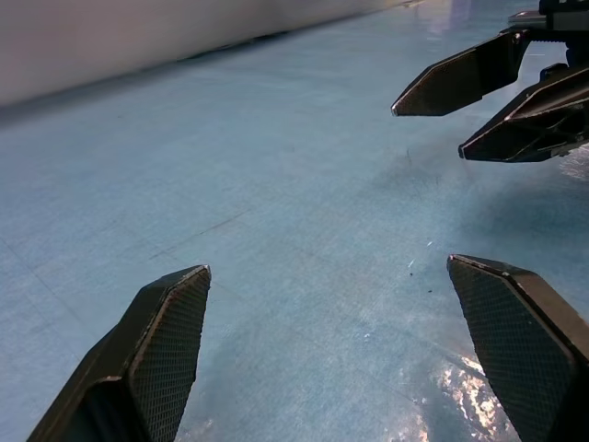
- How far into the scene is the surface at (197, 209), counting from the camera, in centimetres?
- Maybe 20.7 centimetres.
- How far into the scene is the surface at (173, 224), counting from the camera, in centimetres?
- Maybe 19.7 centimetres.
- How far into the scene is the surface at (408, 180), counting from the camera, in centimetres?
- Maybe 21.2 centimetres.
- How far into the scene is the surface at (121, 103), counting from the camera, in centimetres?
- Maybe 39.8 centimetres.
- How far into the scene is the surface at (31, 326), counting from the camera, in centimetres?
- Maybe 14.5 centimetres.
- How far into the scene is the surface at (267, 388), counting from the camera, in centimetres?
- Maybe 11.7 centimetres.
